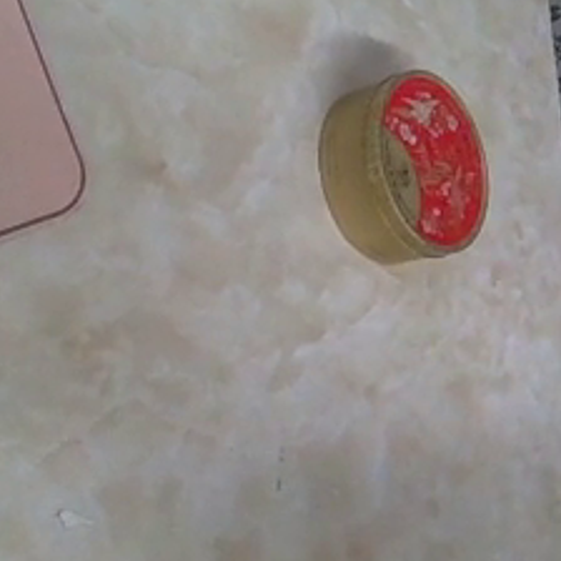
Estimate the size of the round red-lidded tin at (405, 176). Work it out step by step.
True size: about 9.2 cm
Edges: (375, 85), (432, 256)
Size in the image = sqrt((432 - 375)^2 + (256 - 85)^2) = 180 px
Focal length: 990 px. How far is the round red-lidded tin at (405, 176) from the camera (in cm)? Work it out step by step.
Distance = focal length * true size / size in the image = 990 * 9.2 / 180 = 50.6 cm
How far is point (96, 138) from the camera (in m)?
0.410
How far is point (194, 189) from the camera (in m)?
0.446
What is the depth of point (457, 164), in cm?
53.5
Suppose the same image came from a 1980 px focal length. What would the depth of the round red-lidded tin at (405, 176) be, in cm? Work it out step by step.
Distance = focal length * true size / size in the image = 1980 * 9.2 / 180 = 101.2 cm
